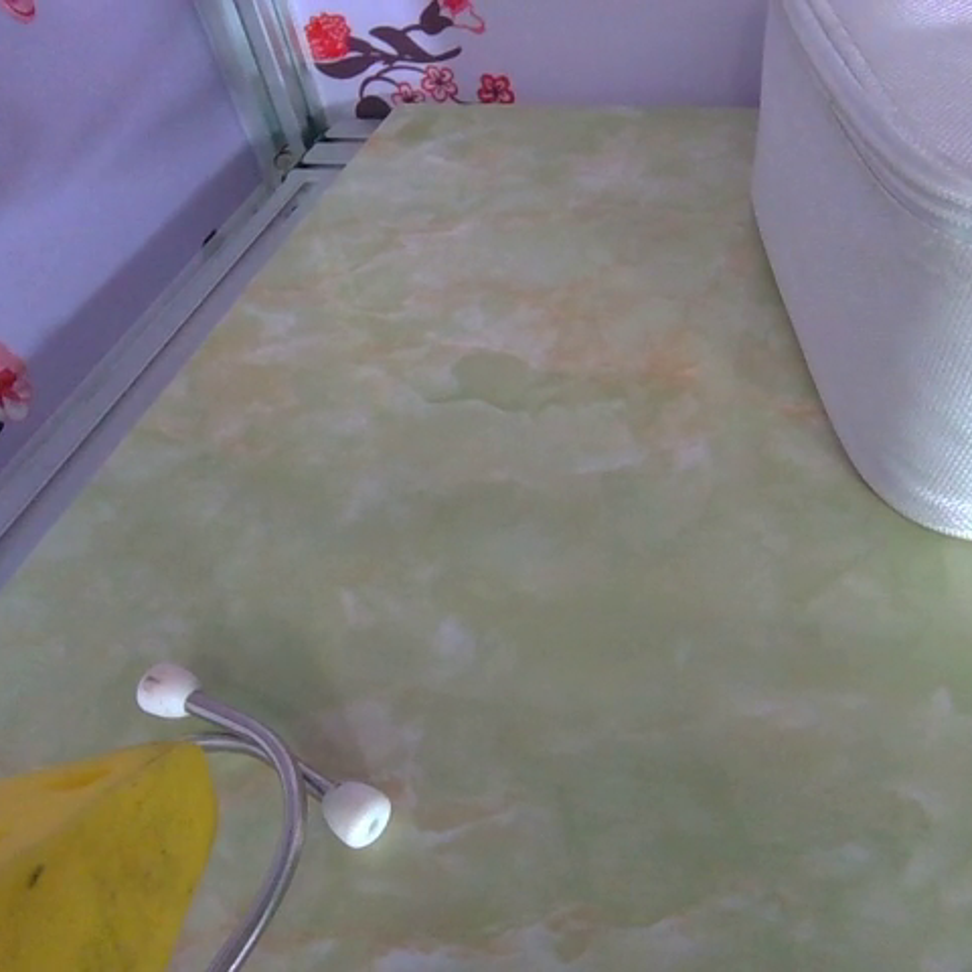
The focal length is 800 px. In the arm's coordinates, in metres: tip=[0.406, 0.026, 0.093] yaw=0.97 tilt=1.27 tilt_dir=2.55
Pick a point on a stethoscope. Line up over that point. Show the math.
Stethoscope: at (357, 808)
Going straight down, the gripper lands at: (628, 923)
Gap right in the image ≈ -0.055 m
Gap up in the image ≈ 0.019 m
Image right, in the arm's axes = (cos(yaw), sin(yaw)) = (cos(0.97), sin(0.97)) = (0.565, 0.825)
Image up, in the arm's axes = (-sin(yaw), cos(yaw)) = (-0.825, 0.565)
Move = gap right * image right + gap up * image up = -0.055 * (0.565, 0.825) + 0.019 * (-0.825, 0.565) = (-0.047, -0.035) m
Target = tip + move = (0.406, 0.026) + (-0.047, -0.035) = (0.359, -0.009) m
Distance to move = sqrt((-0.047)^2 + (-0.035)^2) = 0.059 m
Lined up already (within 0.02 m)? 0.059 >= 0.02, so no
